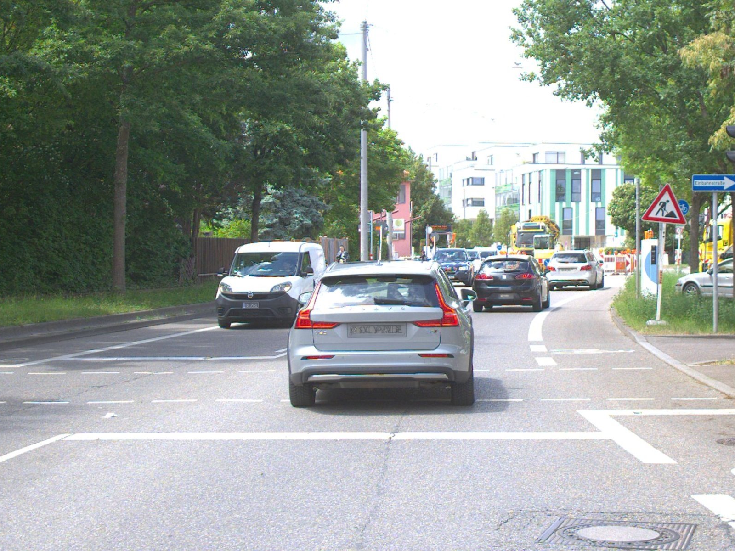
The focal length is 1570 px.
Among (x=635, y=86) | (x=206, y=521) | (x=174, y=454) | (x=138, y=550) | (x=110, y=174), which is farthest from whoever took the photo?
(x=110, y=174)

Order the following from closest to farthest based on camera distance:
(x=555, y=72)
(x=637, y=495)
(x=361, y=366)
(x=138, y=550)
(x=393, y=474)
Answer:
(x=138, y=550) → (x=637, y=495) → (x=393, y=474) → (x=361, y=366) → (x=555, y=72)

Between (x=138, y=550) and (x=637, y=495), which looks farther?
(x=637, y=495)

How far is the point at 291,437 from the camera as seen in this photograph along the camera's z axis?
1330 cm

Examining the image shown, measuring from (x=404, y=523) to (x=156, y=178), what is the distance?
39094 mm

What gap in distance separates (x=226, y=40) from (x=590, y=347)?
14.6 m

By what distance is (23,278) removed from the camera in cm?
4109

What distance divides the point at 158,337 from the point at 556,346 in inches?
308

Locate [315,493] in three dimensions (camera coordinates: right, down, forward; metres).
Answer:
(-0.34, 1.41, 10.27)

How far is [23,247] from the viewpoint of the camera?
40.9 metres

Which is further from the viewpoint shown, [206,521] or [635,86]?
[635,86]

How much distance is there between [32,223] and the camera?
41.9m

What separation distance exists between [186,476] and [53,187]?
3228cm

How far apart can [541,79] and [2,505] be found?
2329 cm

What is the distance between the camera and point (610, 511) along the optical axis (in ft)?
30.4

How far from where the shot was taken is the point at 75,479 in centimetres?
1093

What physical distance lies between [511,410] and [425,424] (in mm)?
1477

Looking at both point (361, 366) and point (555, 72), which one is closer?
point (361, 366)

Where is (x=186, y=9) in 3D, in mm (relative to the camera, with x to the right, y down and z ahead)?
(-4229, -6167, 36761)

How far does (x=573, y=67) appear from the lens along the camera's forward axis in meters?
30.1

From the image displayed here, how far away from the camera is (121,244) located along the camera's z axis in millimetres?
46517

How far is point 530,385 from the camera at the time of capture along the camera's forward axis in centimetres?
1838

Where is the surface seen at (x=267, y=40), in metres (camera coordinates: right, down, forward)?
(-2.34, -5.44, 36.68)
